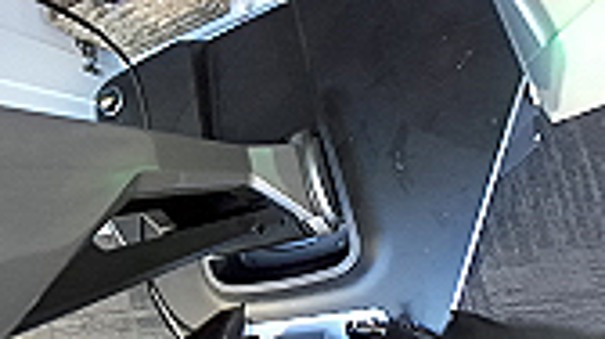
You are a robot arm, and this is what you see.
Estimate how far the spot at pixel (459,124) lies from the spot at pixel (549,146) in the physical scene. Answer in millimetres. It comes to 359 millimeters.
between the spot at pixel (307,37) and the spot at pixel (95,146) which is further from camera The spot at pixel (307,37).
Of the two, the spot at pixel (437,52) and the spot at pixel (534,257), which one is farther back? The spot at pixel (534,257) lies farther out.
